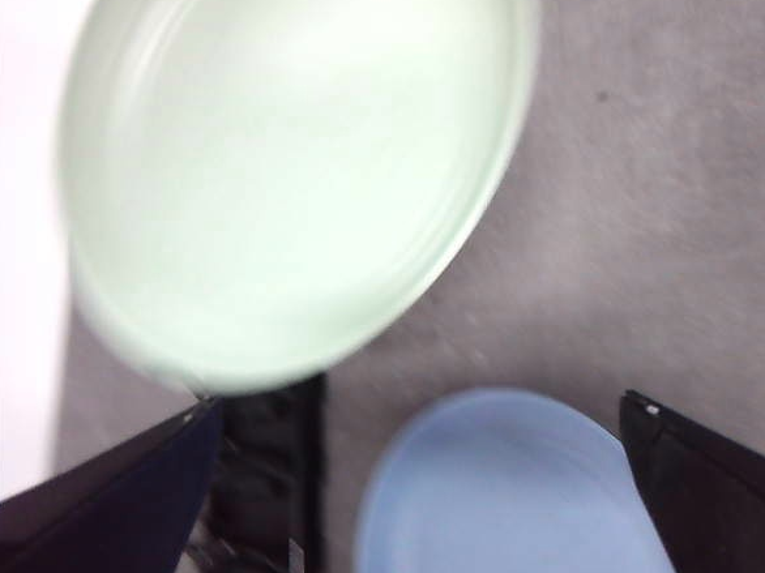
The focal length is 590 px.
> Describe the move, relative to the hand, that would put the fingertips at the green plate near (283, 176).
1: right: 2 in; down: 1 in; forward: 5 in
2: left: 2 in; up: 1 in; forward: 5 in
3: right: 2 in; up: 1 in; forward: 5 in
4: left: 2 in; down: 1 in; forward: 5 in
2
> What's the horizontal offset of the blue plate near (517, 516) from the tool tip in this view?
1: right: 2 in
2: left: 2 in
1
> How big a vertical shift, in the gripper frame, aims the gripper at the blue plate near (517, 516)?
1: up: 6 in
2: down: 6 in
2
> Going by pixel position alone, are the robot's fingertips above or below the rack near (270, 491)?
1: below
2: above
2
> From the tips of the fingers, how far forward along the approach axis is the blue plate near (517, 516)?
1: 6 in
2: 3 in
1
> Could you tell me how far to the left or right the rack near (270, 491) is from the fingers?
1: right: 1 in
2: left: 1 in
2
